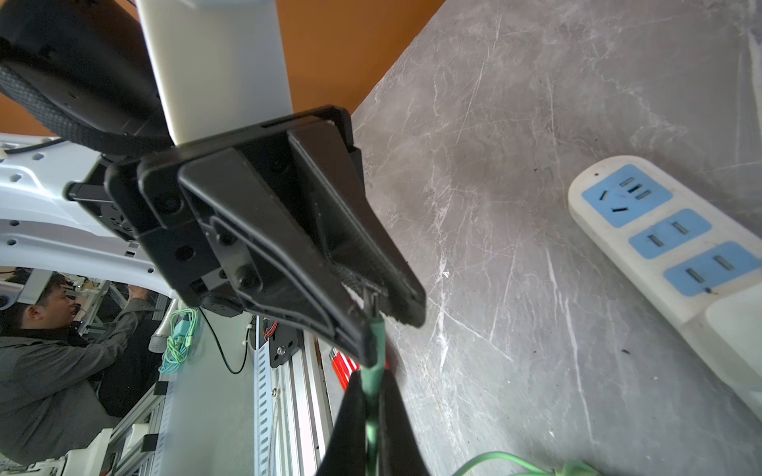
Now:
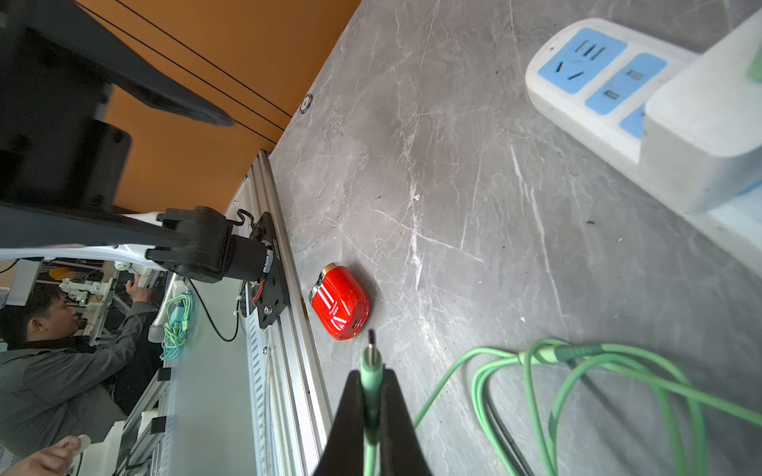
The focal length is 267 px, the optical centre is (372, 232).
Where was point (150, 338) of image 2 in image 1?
[150, 347]
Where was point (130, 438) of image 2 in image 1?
[116, 447]
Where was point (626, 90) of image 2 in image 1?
[671, 241]
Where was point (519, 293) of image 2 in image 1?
[549, 405]
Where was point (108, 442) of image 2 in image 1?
[93, 450]
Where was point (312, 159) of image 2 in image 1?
hidden
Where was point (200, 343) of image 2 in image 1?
[202, 362]
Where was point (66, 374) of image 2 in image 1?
[57, 367]
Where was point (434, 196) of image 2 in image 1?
[465, 278]
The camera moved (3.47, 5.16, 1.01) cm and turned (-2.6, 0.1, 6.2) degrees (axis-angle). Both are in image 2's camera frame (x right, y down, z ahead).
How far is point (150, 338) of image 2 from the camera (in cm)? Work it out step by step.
In image 1: (150, 347)
Lens distortion: small, but non-square pixels can throw off triangulation
Depth by eye ≈ 70.4 cm
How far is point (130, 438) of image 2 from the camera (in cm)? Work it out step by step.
In image 1: (116, 447)
Lens distortion: small, but non-square pixels can throw off triangulation
Depth by eye ≈ 69.3 cm
